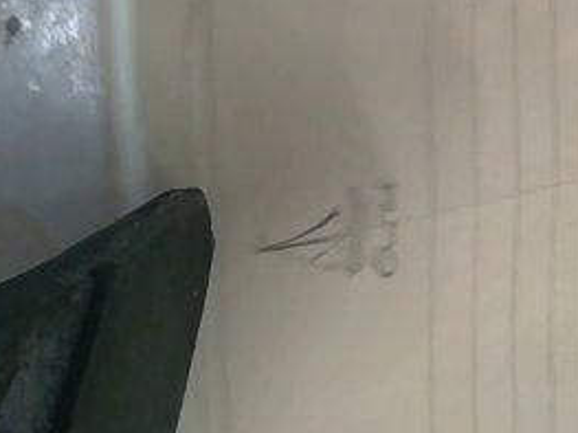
- the spot at 401,159 depth (from camera): 182 millimeters.
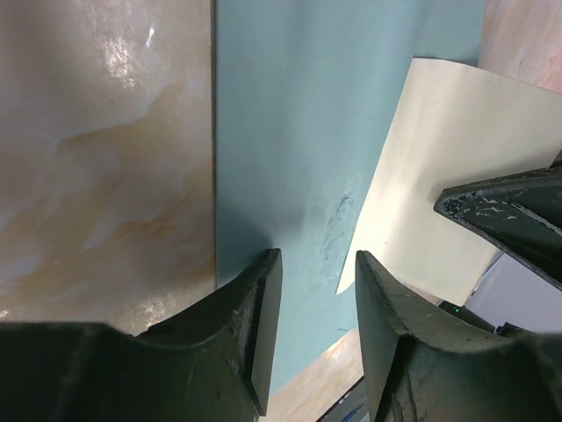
- the spot at 320,170 depth (from camera): 147 millimeters.
